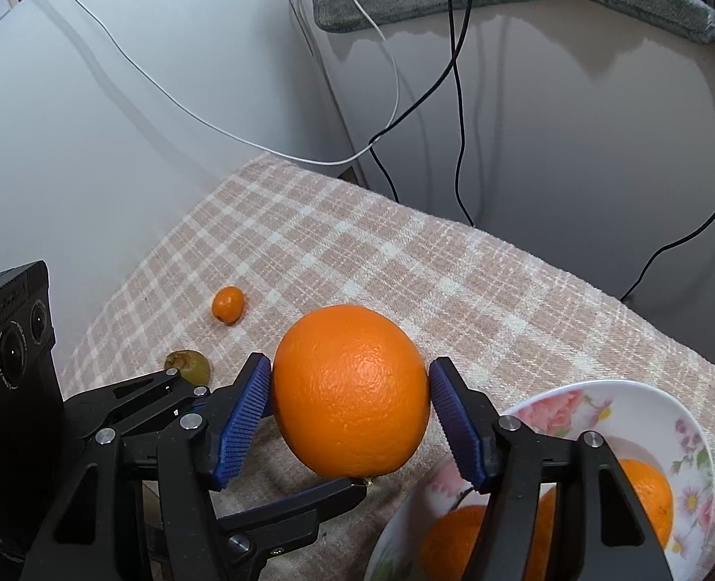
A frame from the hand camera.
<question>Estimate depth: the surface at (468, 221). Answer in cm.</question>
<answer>I'd say 42.6 cm.</answer>
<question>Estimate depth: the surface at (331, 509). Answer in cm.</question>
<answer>I'd say 8.9 cm.</answer>
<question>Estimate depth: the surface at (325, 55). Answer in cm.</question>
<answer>I'd say 34.0 cm.</answer>
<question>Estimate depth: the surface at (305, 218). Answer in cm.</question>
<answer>I'd say 26.3 cm.</answer>
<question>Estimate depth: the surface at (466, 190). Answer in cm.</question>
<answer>I'd say 38.4 cm.</answer>
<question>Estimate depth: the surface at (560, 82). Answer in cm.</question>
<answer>I'd say 18.1 cm.</answer>
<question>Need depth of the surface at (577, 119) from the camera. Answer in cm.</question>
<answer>I'd estimate 19.6 cm.</answer>
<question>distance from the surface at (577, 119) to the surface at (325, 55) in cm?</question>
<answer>They're about 33.4 cm apart.</answer>
